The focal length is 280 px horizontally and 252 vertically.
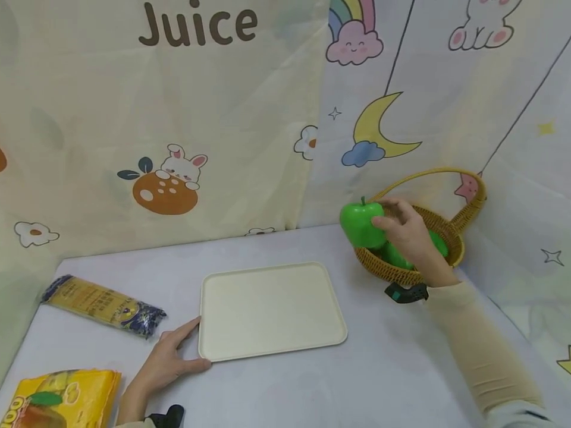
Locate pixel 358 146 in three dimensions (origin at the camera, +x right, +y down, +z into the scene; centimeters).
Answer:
(16.3, -17.0, 63.0)

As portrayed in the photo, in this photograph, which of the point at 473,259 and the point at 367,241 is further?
the point at 473,259

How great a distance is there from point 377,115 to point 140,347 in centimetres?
71.2

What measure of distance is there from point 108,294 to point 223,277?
25.0 centimetres

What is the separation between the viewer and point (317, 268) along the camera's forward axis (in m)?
0.692

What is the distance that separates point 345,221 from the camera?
46.9cm

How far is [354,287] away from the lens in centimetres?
65.9

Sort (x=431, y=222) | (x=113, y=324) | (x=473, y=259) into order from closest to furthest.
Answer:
(x=113, y=324)
(x=473, y=259)
(x=431, y=222)

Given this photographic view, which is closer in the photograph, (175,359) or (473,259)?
(175,359)

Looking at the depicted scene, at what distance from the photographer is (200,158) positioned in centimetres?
51.8

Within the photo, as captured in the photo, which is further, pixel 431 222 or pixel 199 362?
pixel 431 222

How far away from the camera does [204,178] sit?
0.561 meters

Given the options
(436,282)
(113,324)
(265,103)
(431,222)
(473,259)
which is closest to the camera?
(436,282)

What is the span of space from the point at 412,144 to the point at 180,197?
20.94 inches

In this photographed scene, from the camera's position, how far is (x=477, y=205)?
2.054 ft

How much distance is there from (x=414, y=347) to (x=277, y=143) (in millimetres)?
538

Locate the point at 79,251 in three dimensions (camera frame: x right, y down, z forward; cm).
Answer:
(-52.3, 10.7, 68.6)

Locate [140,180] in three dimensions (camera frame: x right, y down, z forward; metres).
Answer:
(-0.294, -0.077, 0.554)

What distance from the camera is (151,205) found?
0.602 m

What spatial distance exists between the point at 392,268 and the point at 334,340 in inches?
8.41

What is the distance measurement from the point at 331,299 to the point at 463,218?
37.9cm

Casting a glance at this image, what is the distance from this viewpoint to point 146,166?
0.531m

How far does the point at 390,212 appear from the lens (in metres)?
0.508
